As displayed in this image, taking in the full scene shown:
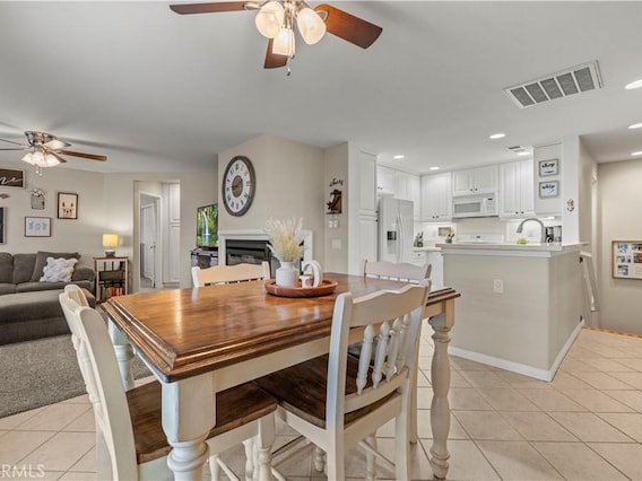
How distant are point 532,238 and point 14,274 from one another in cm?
803

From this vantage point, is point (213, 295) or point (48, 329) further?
point (48, 329)

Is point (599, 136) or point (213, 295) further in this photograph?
point (599, 136)

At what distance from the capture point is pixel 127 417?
748mm

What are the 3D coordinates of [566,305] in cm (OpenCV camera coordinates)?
(240, 64, 306)

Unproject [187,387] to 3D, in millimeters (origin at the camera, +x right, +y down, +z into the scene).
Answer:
(-301, 330, 667)

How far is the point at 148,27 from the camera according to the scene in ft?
5.54

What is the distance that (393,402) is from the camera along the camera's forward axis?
43.4 inches

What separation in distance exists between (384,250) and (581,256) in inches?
91.5

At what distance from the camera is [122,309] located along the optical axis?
1.07m

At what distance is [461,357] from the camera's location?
9.54 ft

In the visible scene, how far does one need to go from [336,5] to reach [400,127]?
1.90 meters

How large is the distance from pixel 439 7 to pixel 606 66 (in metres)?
1.50

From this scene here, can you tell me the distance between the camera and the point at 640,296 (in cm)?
484

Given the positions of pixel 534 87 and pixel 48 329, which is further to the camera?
pixel 48 329

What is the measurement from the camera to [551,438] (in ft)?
5.74

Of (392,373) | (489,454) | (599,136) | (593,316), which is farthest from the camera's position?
(593,316)

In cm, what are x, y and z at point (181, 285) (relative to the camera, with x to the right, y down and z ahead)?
(-274, 87, 582)

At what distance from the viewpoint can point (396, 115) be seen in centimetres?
301

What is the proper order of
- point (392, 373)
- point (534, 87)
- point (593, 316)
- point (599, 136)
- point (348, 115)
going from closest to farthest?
1. point (392, 373)
2. point (534, 87)
3. point (348, 115)
4. point (599, 136)
5. point (593, 316)

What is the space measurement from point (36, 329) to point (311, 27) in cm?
399

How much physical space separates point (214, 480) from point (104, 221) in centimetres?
572

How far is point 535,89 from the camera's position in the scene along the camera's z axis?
2.51 metres
